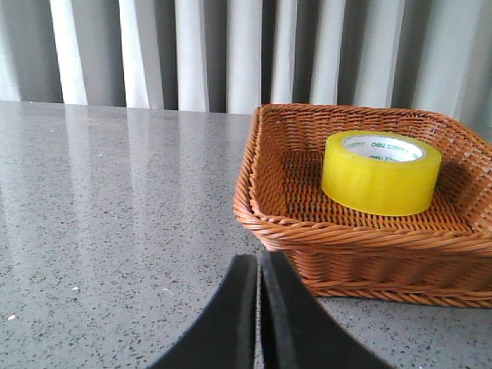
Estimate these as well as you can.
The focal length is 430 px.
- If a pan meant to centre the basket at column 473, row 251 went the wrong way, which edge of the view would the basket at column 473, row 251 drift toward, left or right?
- Right.
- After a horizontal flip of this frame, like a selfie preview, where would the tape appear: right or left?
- Left.
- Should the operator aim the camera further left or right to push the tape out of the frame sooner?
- Left.
